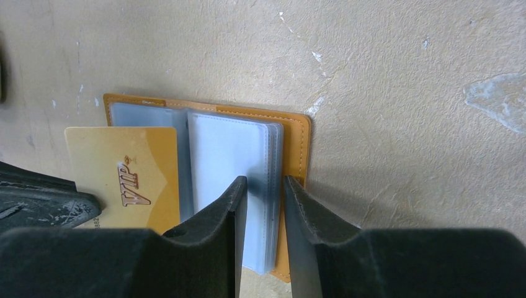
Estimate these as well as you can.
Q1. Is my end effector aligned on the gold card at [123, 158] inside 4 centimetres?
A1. nope

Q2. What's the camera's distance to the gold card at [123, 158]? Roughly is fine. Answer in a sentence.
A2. From where the picture was taken, the gold card at [123, 158] is about 15 centimetres away.

